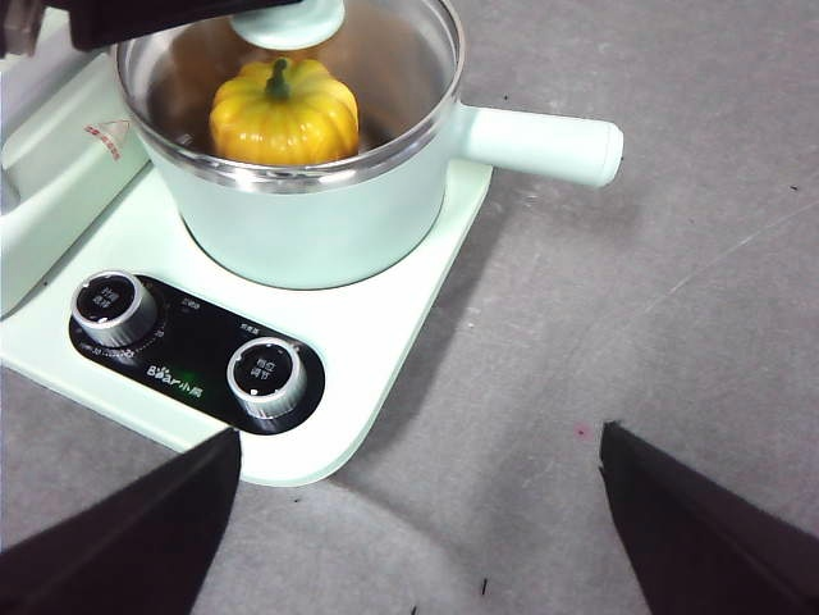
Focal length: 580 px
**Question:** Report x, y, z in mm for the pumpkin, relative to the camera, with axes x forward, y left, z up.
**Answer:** (302, 71, 100)

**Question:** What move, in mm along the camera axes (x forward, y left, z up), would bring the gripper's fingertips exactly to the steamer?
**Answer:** (134, 45, 68)

